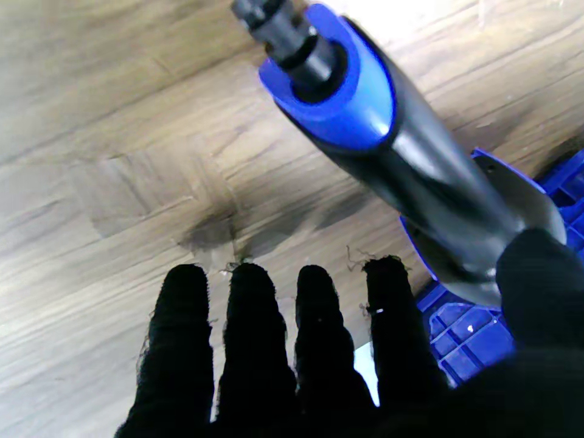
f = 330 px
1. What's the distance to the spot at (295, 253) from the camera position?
18.6 cm
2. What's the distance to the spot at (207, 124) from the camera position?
10.7 cm
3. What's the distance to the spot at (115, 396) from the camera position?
21.2 cm
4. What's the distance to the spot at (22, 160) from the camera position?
9.2 cm
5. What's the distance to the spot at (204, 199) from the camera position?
12.8 cm
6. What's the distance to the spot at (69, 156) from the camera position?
9.6 cm
